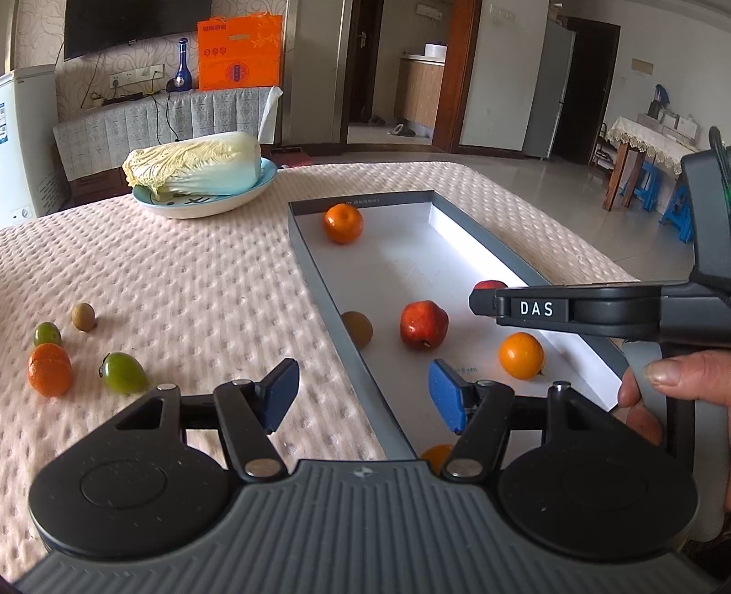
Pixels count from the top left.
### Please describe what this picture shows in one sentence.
A hand-held gripper labelled DAS is positioned over a table with a textured cover, on which there are assorted small round fruits, a grey-rimmed white tray and a cabbage on a plate, with a room visible in the background.

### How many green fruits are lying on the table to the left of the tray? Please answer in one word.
Two

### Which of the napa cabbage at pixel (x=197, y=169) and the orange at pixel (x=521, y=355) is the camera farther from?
napa cabbage

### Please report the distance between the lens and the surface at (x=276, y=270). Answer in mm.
306

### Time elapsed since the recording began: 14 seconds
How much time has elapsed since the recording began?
The elapsed time is 14 seconds.

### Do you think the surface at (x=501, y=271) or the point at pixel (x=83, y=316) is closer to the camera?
point at pixel (x=83, y=316)

